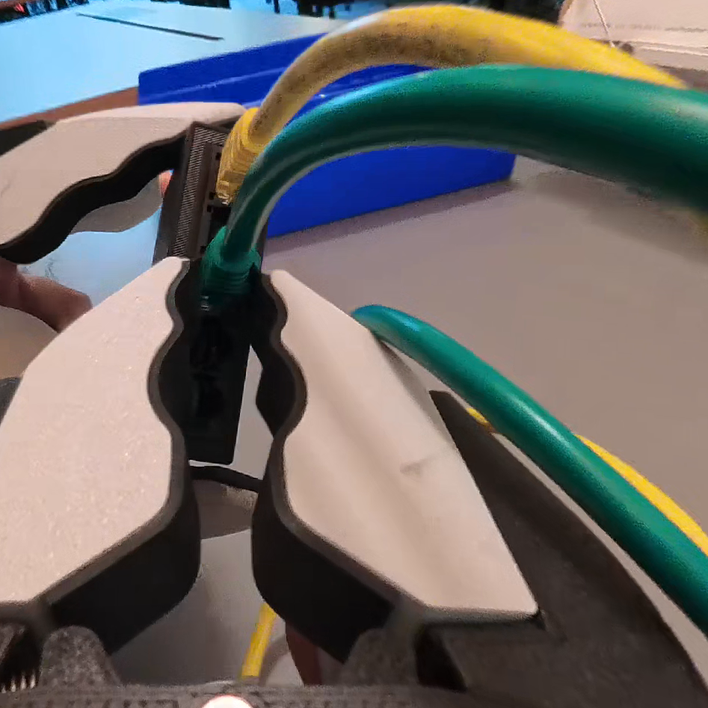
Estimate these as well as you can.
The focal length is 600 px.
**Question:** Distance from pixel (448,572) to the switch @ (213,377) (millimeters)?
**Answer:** approx 83 millimeters

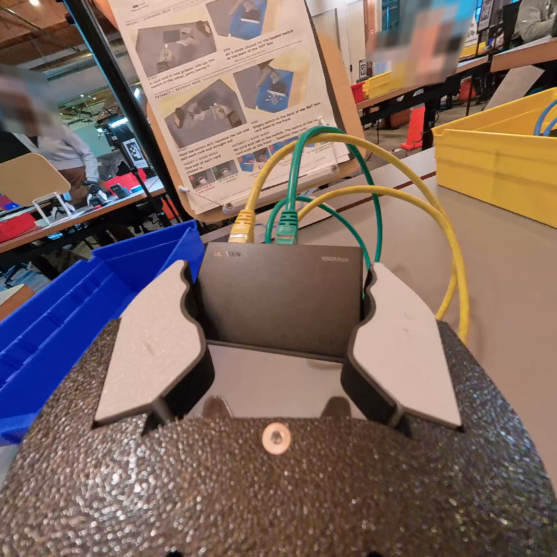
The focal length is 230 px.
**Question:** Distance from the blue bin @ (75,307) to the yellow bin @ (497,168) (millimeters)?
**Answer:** approx 664 millimeters

